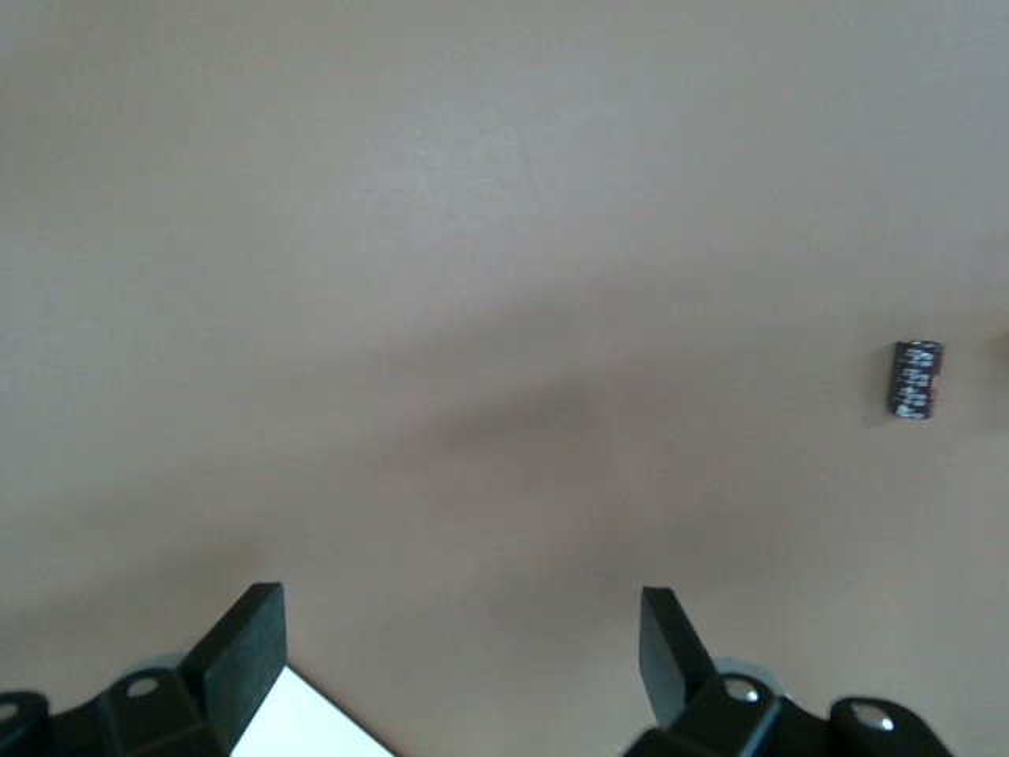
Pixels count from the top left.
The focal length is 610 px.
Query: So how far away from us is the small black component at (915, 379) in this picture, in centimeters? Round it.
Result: Estimated at 49 cm.
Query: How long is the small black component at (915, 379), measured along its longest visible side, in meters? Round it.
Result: I'd put the small black component at (915, 379) at 0.06 m.
